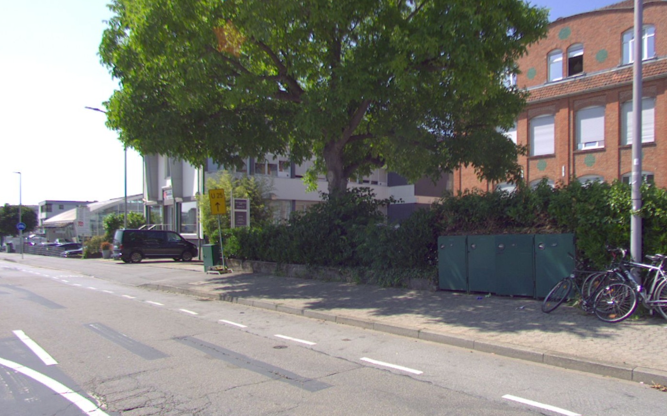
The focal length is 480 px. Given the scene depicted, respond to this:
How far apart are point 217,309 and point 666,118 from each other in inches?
990

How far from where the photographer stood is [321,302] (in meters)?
10.6

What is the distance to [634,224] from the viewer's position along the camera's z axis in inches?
297

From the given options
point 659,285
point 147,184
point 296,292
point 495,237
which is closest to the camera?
point 659,285

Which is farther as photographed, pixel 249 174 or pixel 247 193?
pixel 249 174

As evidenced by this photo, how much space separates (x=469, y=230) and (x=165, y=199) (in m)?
30.3

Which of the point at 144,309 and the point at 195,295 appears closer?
the point at 144,309

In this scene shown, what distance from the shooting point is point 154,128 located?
13.5m

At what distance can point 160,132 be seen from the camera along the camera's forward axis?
13.6 metres

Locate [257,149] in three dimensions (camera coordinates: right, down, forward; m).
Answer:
(-2.54, -1.93, 16.59)

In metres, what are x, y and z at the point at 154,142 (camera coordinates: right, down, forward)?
(-4.81, -1.70, 13.45)

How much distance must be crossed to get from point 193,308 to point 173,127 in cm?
547

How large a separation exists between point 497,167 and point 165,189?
28154 mm

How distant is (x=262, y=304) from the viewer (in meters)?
10.8

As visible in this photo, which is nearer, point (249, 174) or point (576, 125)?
point (576, 125)

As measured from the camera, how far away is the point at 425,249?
11.1m

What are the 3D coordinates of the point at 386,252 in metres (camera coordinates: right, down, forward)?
(1.33, 1.11, 12.01)

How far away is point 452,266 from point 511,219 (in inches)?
64.1

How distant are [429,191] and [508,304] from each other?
33561mm

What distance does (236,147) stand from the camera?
17.2 metres

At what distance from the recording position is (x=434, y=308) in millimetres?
9011

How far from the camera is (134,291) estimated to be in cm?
1601

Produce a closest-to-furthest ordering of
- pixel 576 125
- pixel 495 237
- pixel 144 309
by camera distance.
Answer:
pixel 495 237
pixel 144 309
pixel 576 125
